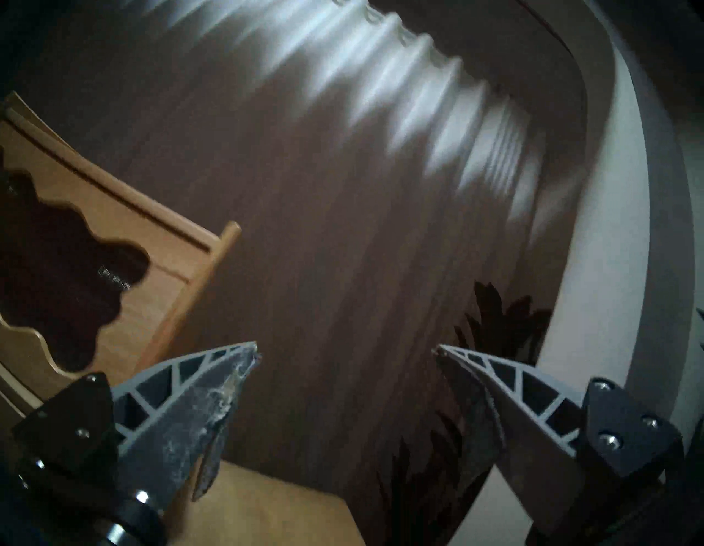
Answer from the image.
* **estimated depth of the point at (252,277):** 107.0 centimeters
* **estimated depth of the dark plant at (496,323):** 105.3 centimeters
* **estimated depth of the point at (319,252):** 116.8 centimeters
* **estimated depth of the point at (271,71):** 121.5 centimeters
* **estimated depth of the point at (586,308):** 51.5 centimeters
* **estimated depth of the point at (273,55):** 122.9 centimeters
